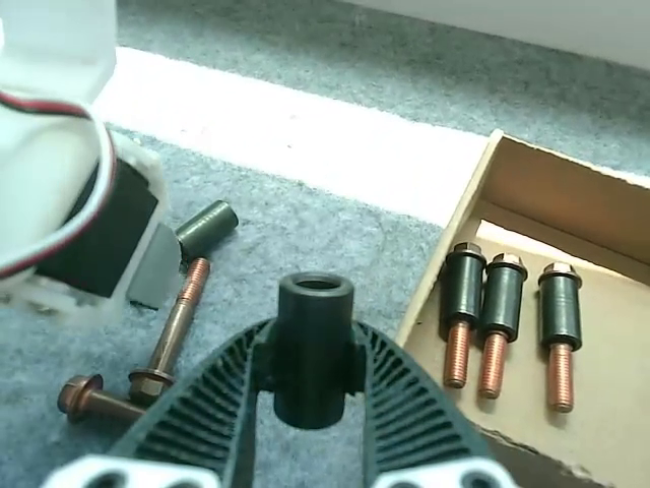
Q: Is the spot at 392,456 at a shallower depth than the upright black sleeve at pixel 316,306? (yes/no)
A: yes
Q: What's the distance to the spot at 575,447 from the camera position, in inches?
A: Estimated at 7.8 inches.
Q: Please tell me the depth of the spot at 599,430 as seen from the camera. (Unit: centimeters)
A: I'd estimate 20.4 centimeters.
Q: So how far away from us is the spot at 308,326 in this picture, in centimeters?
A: Its depth is about 11.1 centimeters.
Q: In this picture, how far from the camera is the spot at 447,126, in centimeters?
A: Roughly 32.7 centimeters from the viewpoint.
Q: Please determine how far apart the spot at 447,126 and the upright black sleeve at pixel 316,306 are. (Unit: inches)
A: roughly 10.0 inches
